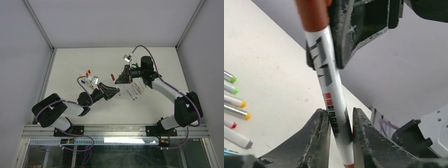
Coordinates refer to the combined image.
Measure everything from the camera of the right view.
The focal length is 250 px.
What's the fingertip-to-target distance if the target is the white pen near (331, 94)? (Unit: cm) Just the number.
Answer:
3.4
